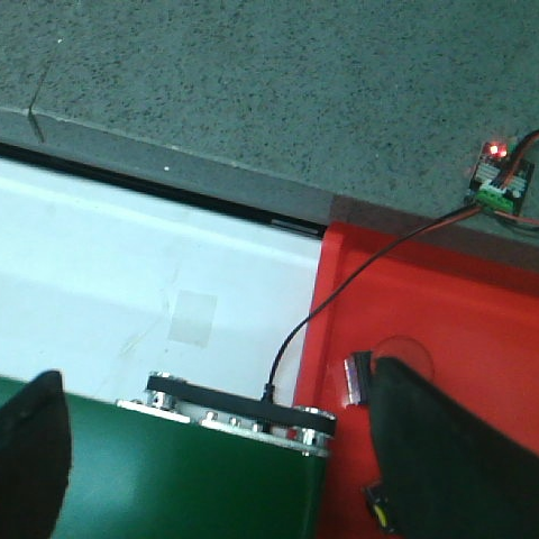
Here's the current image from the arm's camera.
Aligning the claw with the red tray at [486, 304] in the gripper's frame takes 20.6 centimetres to the right and 11.5 centimetres down.
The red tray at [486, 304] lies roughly 37.7 centimetres from the fingertips.
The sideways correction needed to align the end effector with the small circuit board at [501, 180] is 17.4 centimetres to the right.
